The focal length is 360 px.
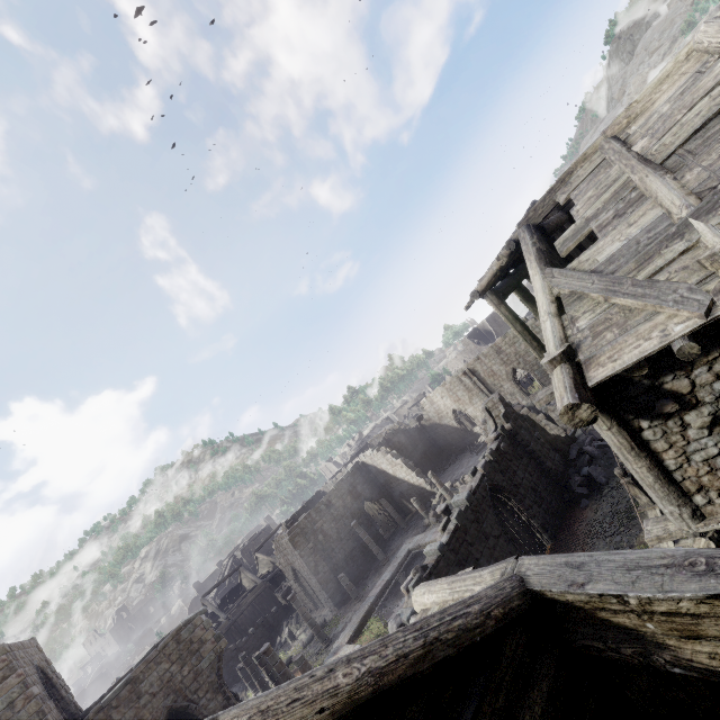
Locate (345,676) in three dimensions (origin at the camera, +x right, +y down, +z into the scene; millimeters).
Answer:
(-103, 2319, 2637)

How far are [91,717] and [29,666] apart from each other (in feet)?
11.7

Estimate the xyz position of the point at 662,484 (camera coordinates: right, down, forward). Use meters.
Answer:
(4.85, 1.99, 5.78)

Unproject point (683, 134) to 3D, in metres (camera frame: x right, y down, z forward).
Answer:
(5.64, -3.93, 6.28)

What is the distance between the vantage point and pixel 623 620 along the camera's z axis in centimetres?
278

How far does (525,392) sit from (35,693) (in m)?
35.2

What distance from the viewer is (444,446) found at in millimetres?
41094

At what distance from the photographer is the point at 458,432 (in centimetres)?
3922

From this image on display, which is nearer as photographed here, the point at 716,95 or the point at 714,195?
the point at 714,195

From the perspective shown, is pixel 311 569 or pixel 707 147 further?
pixel 311 569

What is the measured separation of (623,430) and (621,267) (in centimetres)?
275

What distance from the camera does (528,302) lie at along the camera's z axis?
42.6 ft

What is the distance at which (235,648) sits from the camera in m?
31.0

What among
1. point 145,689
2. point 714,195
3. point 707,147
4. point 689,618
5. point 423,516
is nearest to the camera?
point 689,618

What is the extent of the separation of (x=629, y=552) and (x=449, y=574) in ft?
34.8

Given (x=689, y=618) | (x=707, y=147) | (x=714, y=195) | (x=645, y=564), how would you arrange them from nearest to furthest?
(x=689, y=618), (x=645, y=564), (x=714, y=195), (x=707, y=147)

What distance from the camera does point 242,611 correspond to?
3769cm

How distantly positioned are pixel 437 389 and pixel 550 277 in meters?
31.8

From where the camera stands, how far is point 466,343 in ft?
214

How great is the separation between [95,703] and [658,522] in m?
25.5

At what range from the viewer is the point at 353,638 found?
71.4 ft

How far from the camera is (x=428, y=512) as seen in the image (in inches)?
1124

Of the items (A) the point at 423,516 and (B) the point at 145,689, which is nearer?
(B) the point at 145,689
